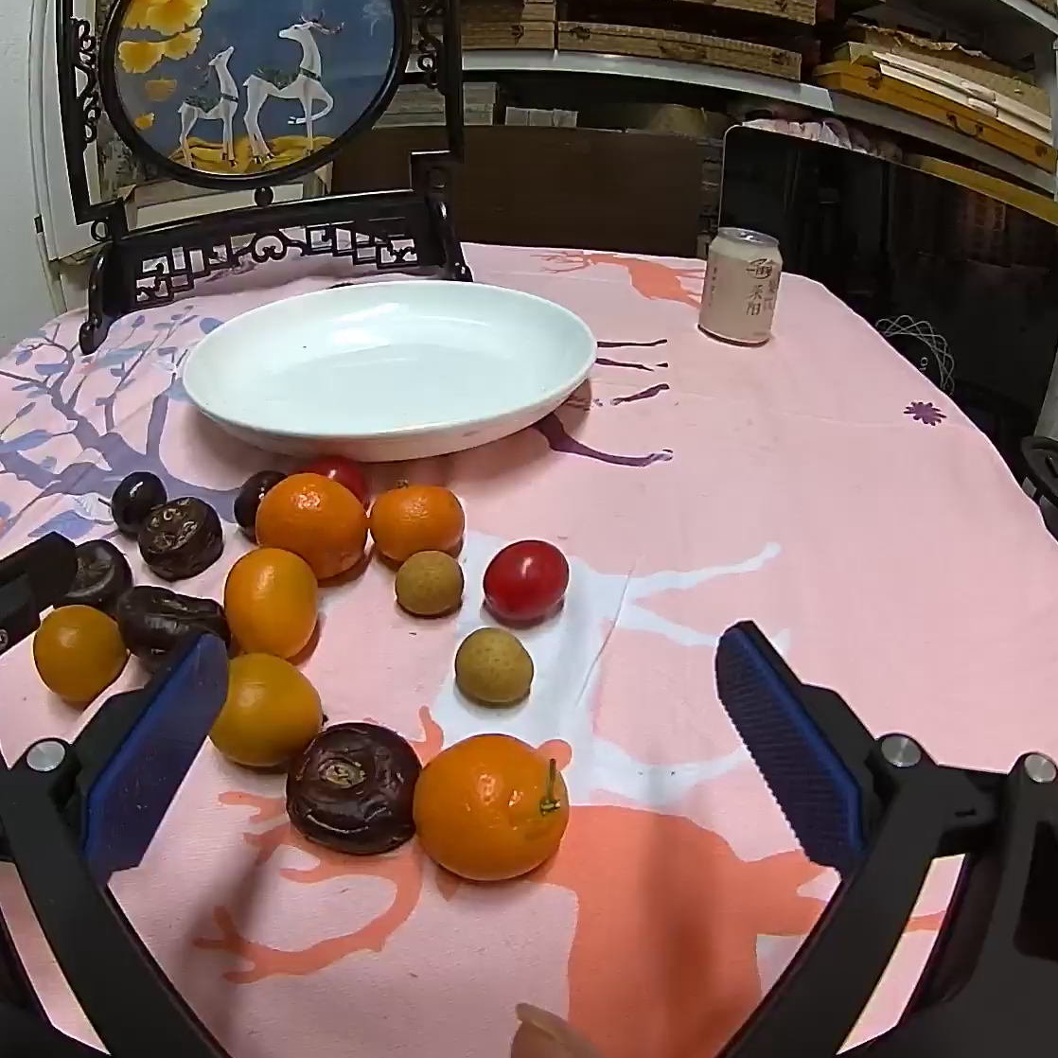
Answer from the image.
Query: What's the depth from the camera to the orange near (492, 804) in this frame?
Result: 12.1 centimeters
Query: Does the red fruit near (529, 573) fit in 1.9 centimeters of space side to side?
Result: no
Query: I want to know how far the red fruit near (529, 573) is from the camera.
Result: 20.5 centimeters
